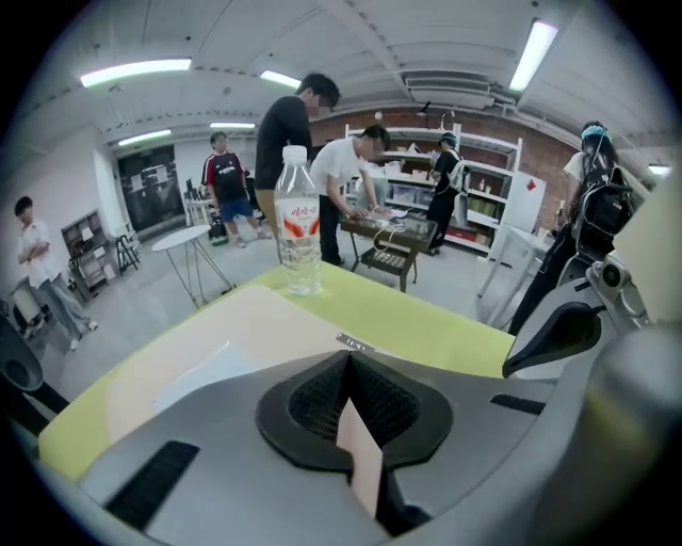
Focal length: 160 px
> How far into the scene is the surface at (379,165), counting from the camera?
2716 mm.
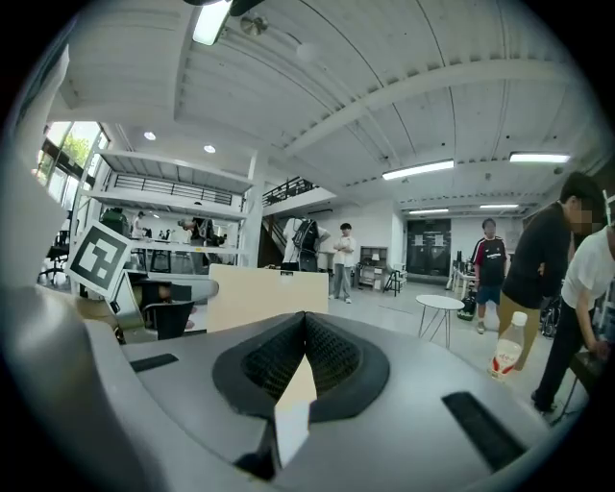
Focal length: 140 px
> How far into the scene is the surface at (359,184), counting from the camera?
3474 mm.
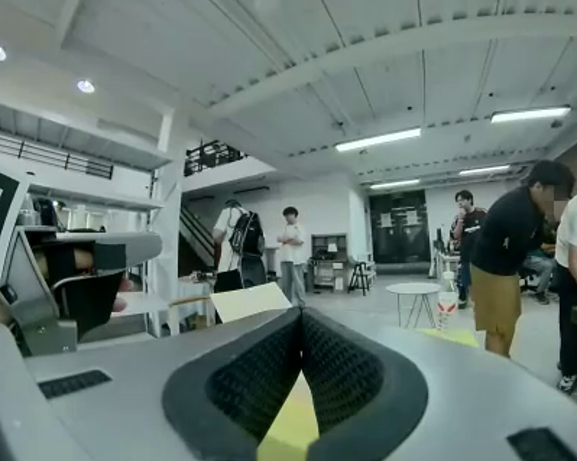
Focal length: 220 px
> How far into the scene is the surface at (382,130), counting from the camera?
3057 mm.
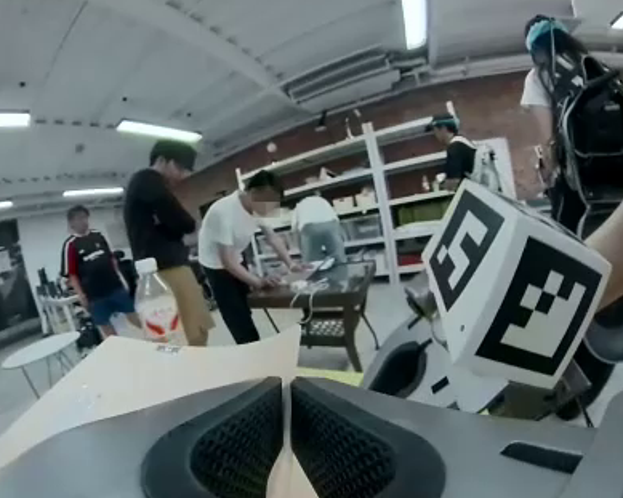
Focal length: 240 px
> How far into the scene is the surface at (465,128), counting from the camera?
2796 mm.
